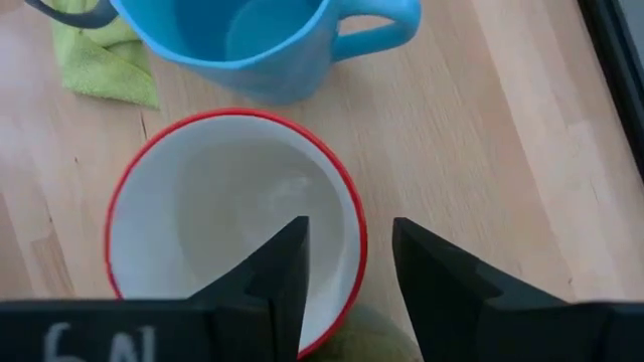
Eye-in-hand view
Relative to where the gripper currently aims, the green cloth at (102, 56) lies 23.8cm left and 5.8cm up.
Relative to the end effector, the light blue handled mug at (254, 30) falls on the left.
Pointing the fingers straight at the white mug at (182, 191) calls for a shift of 6.2cm left and 0.9cm up.
